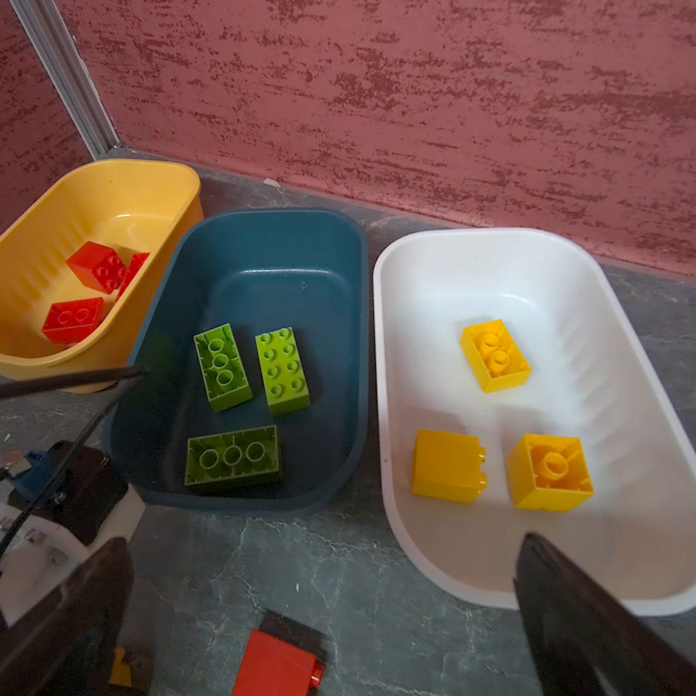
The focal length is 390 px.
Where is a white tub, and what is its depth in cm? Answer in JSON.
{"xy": [644, 535], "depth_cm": 22.4}
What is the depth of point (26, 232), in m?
0.385
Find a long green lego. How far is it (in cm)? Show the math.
Pixel: (229, 460)
Opposite edges: (186, 467), (280, 452)
Size in the image = √((280 − 186)² + (467 − 452)²) = 95 px
Real size ≈ 6.5 cm
Depth = focal length × real size / size in the image = 390 × 6.5 / 95 = 26.7 cm
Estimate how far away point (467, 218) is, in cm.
44.0
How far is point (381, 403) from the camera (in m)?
0.237
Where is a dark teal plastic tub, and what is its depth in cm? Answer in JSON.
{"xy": [264, 269], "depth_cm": 39.4}
